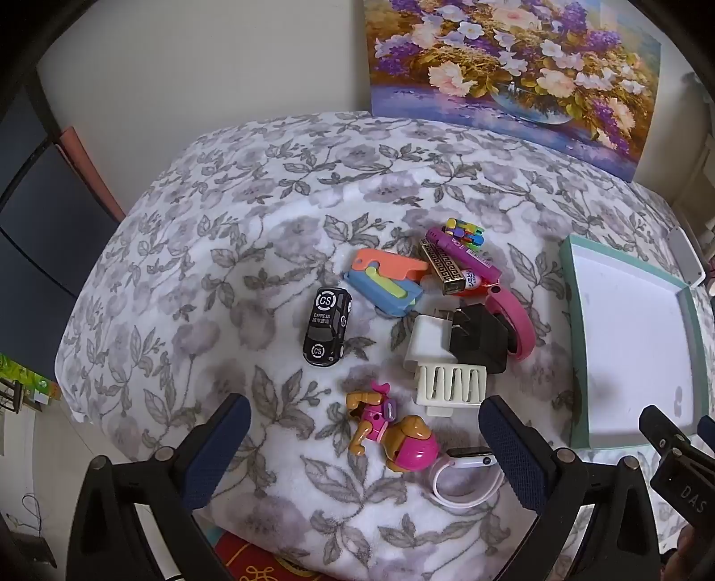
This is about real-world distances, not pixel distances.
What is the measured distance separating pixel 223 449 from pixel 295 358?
0.522ft

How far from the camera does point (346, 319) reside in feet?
0.797

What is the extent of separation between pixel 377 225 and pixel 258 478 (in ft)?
0.913

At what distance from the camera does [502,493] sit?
16.6 cm

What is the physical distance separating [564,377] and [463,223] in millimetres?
179

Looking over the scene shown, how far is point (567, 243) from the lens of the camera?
233 millimetres

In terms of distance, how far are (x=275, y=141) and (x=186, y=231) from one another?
0.799 ft

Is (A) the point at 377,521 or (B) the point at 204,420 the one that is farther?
(B) the point at 204,420

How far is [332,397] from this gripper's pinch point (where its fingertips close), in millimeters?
98

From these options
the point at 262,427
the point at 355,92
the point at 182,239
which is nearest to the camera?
the point at 262,427

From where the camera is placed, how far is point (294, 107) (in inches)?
18.91

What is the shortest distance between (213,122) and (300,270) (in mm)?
617

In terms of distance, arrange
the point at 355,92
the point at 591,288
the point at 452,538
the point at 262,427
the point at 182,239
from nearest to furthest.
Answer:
the point at 452,538 < the point at 262,427 < the point at 591,288 < the point at 182,239 < the point at 355,92

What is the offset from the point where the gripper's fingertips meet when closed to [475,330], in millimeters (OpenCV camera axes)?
(80, -23, 52)

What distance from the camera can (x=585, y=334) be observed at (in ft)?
0.607

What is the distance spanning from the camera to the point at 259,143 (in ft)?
1.421

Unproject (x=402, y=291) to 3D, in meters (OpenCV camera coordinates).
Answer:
(0.036, -0.020, 0.239)

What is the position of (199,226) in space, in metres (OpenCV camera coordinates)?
(-0.238, -0.128, 0.337)

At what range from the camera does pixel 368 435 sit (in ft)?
0.603

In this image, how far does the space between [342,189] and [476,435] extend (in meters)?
0.304

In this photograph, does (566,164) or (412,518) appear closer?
(412,518)

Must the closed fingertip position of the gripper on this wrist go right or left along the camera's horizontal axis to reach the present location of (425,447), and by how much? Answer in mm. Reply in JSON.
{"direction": "right", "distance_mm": 43}

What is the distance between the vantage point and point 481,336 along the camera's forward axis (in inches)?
6.97

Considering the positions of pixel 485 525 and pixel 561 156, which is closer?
pixel 485 525

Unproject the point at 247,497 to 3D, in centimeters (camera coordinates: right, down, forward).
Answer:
(-9.8, 15.7, 18.3)

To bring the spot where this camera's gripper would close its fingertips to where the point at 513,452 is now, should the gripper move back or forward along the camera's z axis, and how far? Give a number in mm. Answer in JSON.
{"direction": "back", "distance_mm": 59}

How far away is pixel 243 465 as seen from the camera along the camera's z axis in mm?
197
